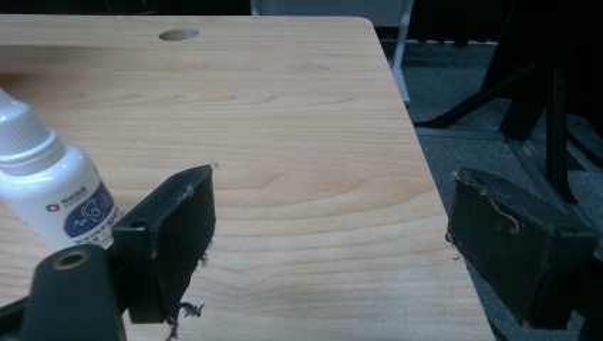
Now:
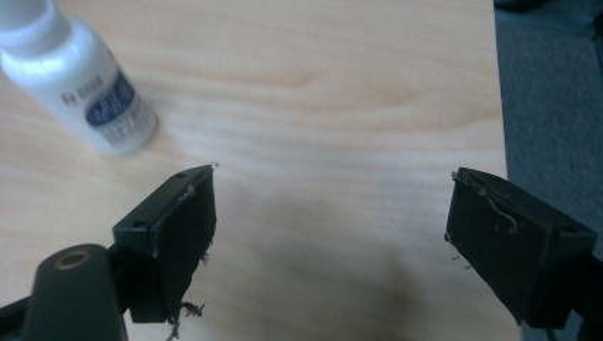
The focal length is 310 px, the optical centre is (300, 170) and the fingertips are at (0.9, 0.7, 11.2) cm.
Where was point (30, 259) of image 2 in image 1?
out of view
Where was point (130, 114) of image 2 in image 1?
[107, 223]
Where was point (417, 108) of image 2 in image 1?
[367, 192]
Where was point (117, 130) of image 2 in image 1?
[93, 238]
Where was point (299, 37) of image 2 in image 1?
[259, 151]
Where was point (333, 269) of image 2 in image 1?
out of view
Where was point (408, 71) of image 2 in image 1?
[353, 166]
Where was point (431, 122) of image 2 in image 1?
[381, 202]
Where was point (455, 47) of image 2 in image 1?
[387, 144]
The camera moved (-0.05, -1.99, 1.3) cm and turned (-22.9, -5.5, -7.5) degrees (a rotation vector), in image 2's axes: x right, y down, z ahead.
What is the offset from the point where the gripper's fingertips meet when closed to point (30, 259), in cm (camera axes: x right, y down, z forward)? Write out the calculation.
In image 1: out of view, so can't triangulate
Depth ≈ 12.0 cm
Right of the camera ≈ -10.6 cm
Down from the camera ≈ 3.5 cm
From the fingertips = (right, down, depth) − fingertips = (-10.6, 3.5, 12.0) − (0.9, 0.7, 11.2) = (-11.5, 2.8, 0.8) cm
Would the fingertips close on that exact spot? no
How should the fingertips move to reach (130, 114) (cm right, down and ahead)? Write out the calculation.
In image 1: (107, 223)
Lens distortion: small
Corrected for the turn = (107, 223) rotated by (22.9, 5.5, 7.5) degrees = (145, 75)
Shift in y = 75 − 114 = -39 px
Pixels from centre = 75 − 170 = -95 px
Depth = (focal length × move down − pixels from centre × move ahead) ÷ shift = (310 × (-1.99) − (-95) × 1.3) ÷ (-39) = (-616.9 − (-123.5)) ÷ (-39) = -493.4 ÷ (-39) = 12.7 cm
Right of the camera = (x − centre x) × depth ÷ focal length = (130 − 300) × 12.7 ÷ 310 = -7.0 cm
Down from the camera = (y − centre y) × depth ÷ focal length = (114 − 170) × 12.7 ÷ 310 = -2.3 cm
From the fingertips = (right, down, depth) − fingertips = (-7.0, -2.3, 12.7) − (0.9, 0.7, 11.2) = (-7.9, -3.0, 1.5) cm
Would the fingertips close on that exact spot? no
